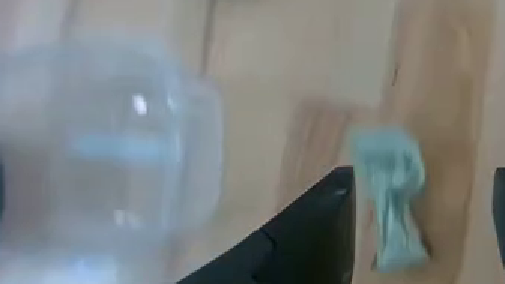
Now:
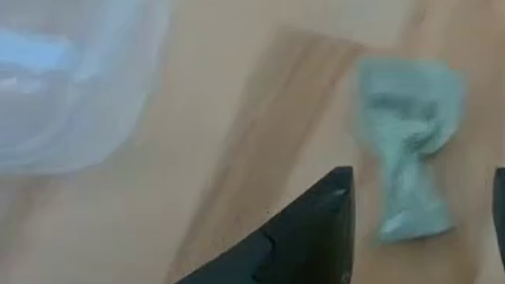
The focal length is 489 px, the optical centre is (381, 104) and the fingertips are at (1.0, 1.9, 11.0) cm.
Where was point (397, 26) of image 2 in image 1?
[379, 83]
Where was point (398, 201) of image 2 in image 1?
[388, 239]
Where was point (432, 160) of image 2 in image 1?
[411, 202]
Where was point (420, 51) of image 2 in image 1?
[397, 105]
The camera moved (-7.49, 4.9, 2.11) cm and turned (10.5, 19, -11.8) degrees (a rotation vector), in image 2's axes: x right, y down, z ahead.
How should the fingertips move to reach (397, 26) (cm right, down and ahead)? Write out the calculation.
Match in image 1: (379, 83)
Lens distortion: small
Without the rotation = (379, 83) rotated by (-10.5, -19, 11.8) degrees = (205, 157)
Shift in x = 205 − 397 = -192 px
Pixels from centre = 205 − 381 = -176 px
Depth = (focal length × move right − pixels from centre × move ahead) / shift = (489 × (-7.49) − (-176) × 2.11) / (-192) = (-3662.61 − (-371.36)) / (-192) = -3291.25 / (-192) = 17.1 cm
Right of the camera = (x − centre x) × depth / focal length = (397 − 381) × 17.1 / 489 = 0.6 cm
Down from the camera = (y − centre y) × depth / focal length = (26 − 104) × 17.1 / 489 = -2.7 cm
From the fingertips = (right, down, depth) − fingertips = (0.6, -2.7, 17.1) − (1.0, 1.9, 11.0) = (-0.4, -4.6, 6.1) cm
Between the fingers? no
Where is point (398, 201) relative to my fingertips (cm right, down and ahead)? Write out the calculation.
Match in image 1: (388, 239)
Lens distortion: small
Without the rotation = (388, 239) rotated by (-10.5, -19, 11.8) degrees = (172, 335)
Shift in x = 172 − 398 = -226 px
Pixels from centre = 172 − 381 = -209 px
Depth = (focal length × move right − pixels from centre × move ahead) / shift = (489 × (-7.49) − (-209) × 2.11) / (-226) = (-3662.61 − (-440.99)) / (-226) = -3221.62 / (-226) = 14.3 cm
Right of the camera = (x − centre x) × depth / focal length = (398 − 381) × 14.3 / 489 = 0.5 cm
Down from the camera = (y − centre y) × depth / focal length = (201 − 104) × 14.3 / 489 = 2.8 cm
From the fingertips = (right, down, depth) − fingertips = (0.5, 2.8, 14.3) − (1.0, 1.9, 11.0) = (-0.5, 0.9, 3.3) cm
Between the fingers? no
